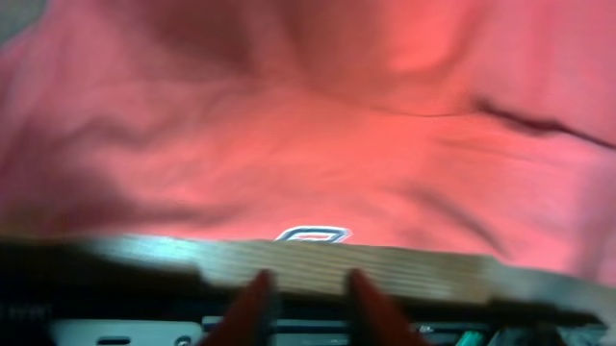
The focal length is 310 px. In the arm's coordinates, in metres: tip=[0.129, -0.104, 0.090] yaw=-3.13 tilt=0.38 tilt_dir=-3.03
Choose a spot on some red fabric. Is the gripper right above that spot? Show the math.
Red fabric: pixel (234, 119)
Going straight down, the gripper lands at: (245, 167)
Offset right in the image ≈ -0.004 m
Offset up in the image ≈ 0.028 m
Image right, in the arm's axes = (cos(yaw), sin(yaw)) = (cos(-3.13), sin(-3.13)) = (-1.000, -0.012)
Image up, in the arm's axes = (-sin(yaw), cos(yaw)) = (0.012, -1.000)
Move = offset right · image right + offset up · image up = -0.004 · (-1.000, -0.012) + 0.028 · (0.012, -1.000) = (0.004, -0.028) m
Goal = tip + move = (0.129, -0.104) + (0.004, -0.028) = (0.133, -0.132) m
Length of the move = √(0.004² + (-0.028)²) = 0.028 m
Lined up (within 0.02 m)? 0.028 ≥ 0.02, so no
